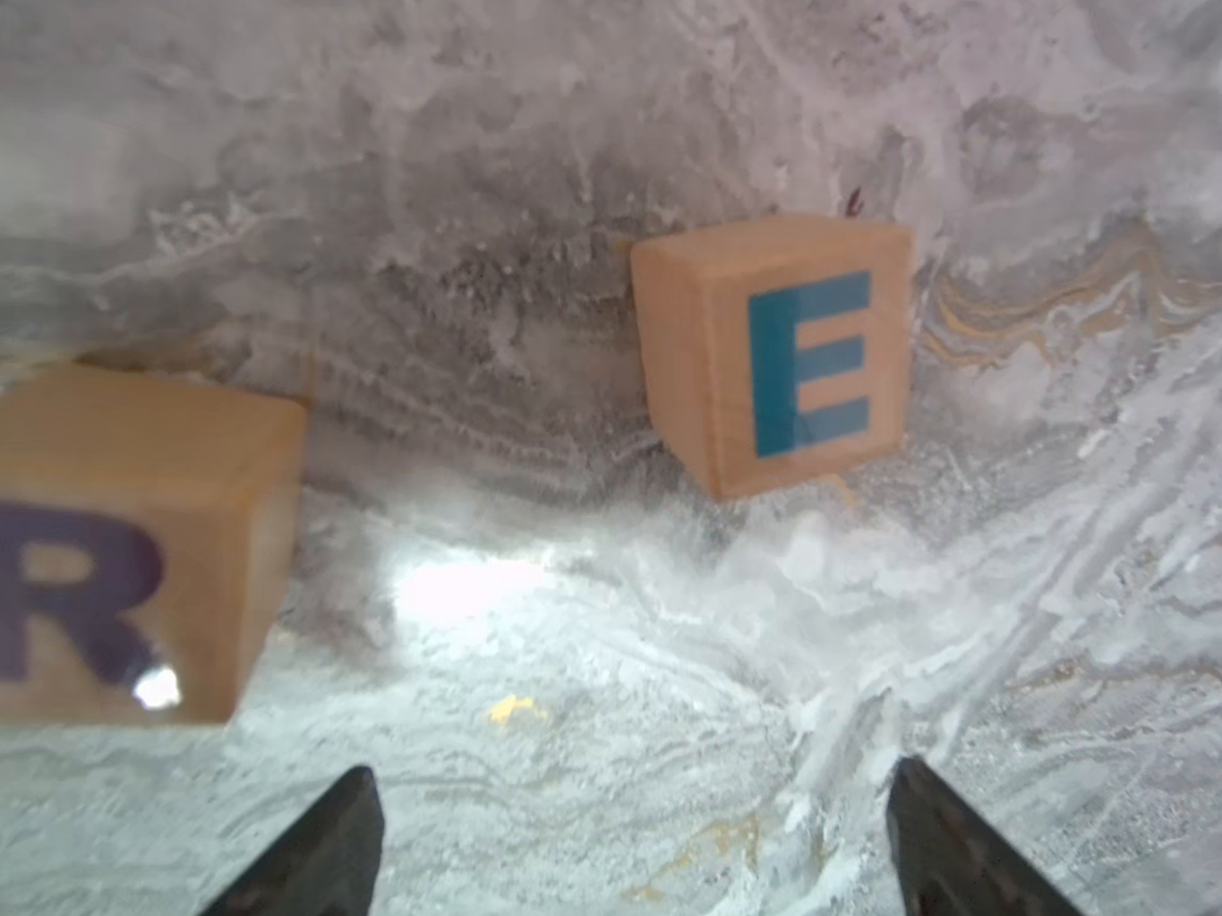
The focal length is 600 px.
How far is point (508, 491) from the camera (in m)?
0.10
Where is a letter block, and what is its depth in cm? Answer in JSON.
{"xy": [92, 509], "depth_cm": 6.1}
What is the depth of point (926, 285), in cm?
11.0
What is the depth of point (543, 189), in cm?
8.7
